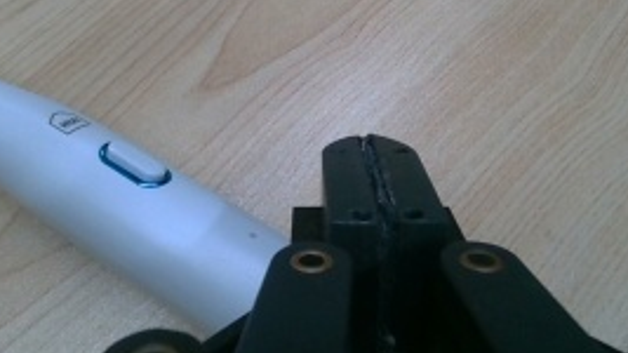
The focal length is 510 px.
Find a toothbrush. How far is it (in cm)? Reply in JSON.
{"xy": [128, 208], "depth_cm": 11.1}
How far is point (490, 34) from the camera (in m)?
0.158
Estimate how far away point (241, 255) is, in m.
0.091
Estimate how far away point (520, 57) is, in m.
0.155
